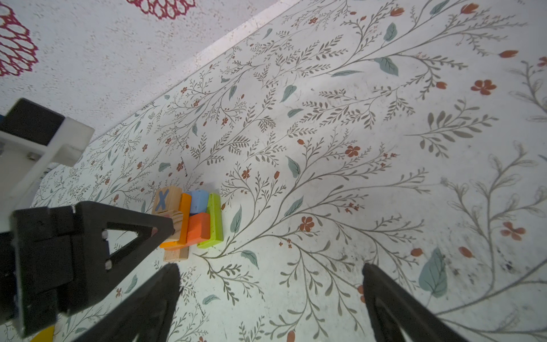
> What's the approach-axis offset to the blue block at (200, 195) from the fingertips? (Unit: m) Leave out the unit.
0.143
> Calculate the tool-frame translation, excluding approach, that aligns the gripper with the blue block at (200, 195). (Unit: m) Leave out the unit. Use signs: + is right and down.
[-0.089, 0.054]
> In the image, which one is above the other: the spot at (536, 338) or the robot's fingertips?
the robot's fingertips
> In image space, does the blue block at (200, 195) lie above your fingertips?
yes
